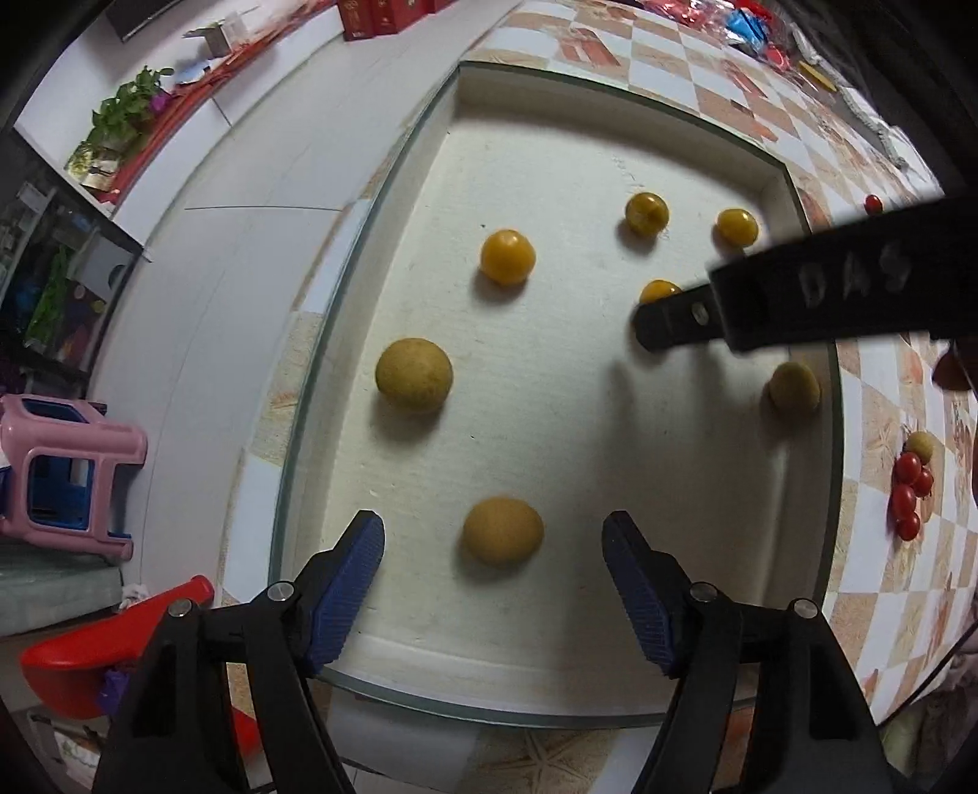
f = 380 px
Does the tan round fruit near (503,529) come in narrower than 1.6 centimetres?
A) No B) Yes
A

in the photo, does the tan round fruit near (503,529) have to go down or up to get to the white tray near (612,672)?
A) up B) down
B

